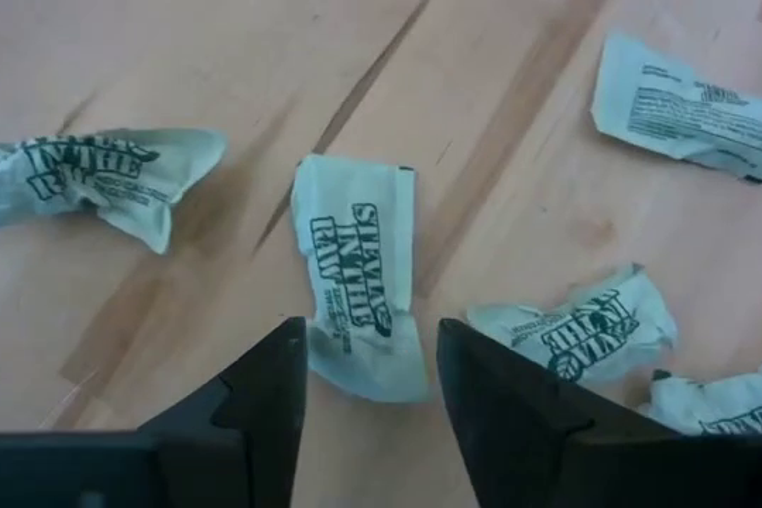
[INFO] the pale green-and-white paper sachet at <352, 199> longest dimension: 5.9 centimeters
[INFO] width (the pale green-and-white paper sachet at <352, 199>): 2.4 centimeters
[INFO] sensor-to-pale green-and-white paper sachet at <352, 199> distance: 11.3 centimeters
